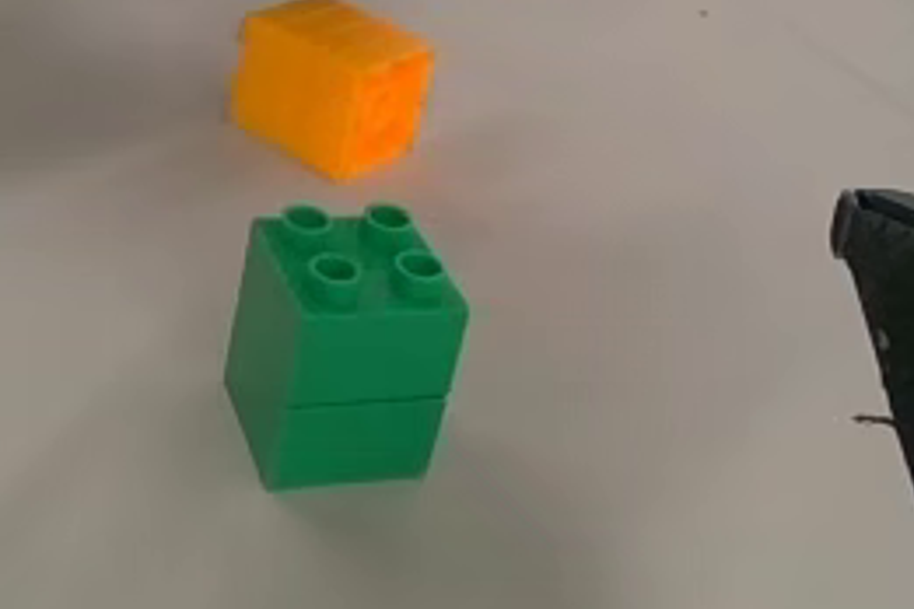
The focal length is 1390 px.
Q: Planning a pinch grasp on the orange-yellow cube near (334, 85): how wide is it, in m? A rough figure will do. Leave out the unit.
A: 0.05
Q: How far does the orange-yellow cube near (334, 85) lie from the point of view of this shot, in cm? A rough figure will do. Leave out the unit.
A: 34
